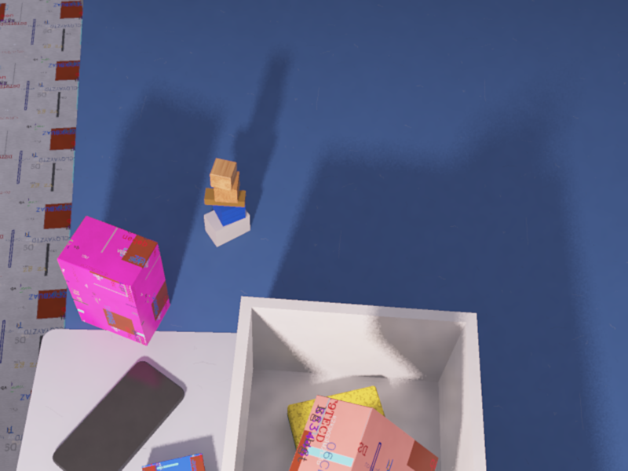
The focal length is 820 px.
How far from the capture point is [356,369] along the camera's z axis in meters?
1.017

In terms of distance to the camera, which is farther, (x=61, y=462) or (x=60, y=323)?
(x=60, y=323)

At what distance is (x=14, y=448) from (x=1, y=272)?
0.446 m

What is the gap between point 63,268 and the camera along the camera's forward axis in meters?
0.943

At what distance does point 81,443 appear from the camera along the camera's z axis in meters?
0.964

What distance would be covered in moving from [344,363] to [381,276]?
16.3cm

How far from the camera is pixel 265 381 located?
1.024 meters

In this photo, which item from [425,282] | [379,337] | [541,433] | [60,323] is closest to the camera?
[379,337]

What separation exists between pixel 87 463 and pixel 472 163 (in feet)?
2.262

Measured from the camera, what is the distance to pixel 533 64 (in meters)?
1.356

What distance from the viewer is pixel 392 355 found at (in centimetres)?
97.8

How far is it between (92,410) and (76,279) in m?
0.167

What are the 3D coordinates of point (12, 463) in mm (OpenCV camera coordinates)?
(-635, 480, 1718)

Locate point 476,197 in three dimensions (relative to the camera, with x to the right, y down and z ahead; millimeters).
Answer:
(240, -56, 1201)

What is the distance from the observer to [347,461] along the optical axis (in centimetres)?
69.9

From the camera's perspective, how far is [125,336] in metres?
1.045

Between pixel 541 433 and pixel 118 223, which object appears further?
pixel 118 223
